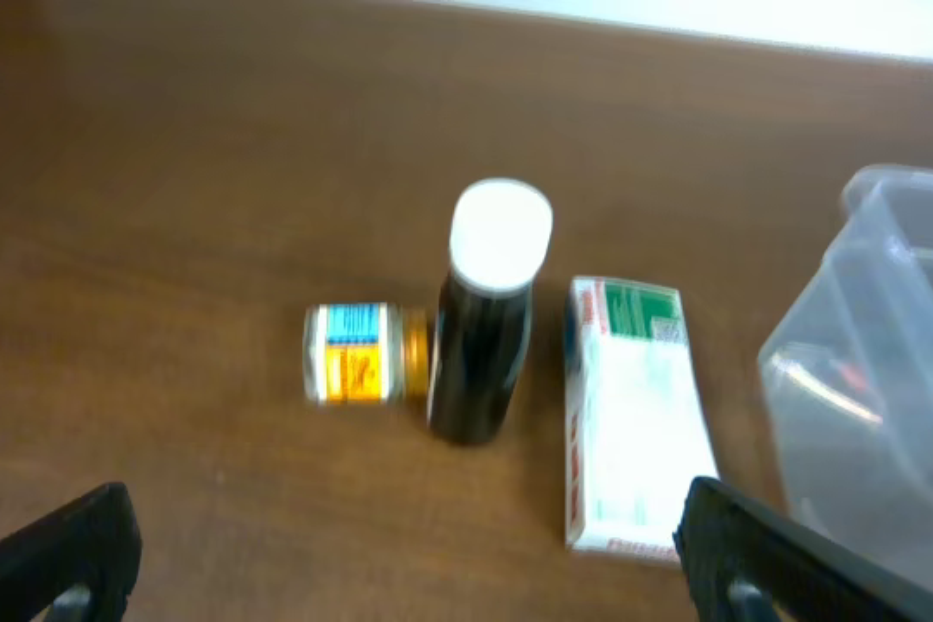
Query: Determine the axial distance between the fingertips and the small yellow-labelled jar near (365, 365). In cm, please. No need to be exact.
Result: approximately 12 centimetres
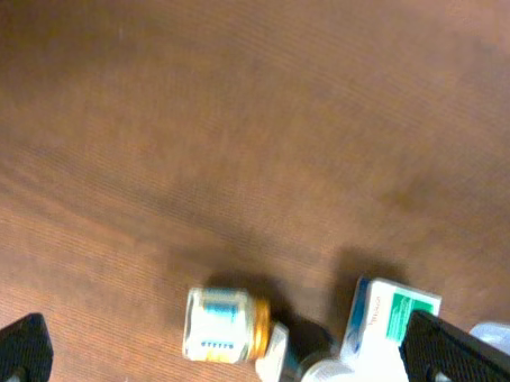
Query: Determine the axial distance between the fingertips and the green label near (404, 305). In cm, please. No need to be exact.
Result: approximately 12 centimetres
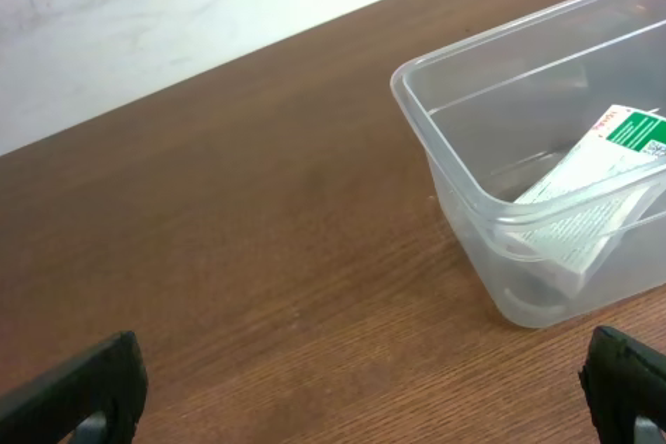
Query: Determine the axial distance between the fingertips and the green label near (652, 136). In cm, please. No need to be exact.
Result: approximately 17 centimetres
